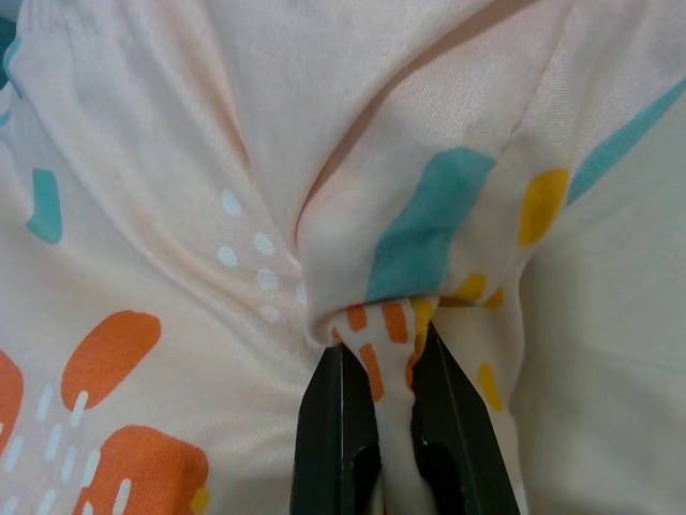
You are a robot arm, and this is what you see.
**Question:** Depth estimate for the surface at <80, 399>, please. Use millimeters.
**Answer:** 121 mm

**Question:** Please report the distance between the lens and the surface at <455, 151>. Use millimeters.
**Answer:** 69 mm

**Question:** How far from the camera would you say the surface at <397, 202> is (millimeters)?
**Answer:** 71 mm

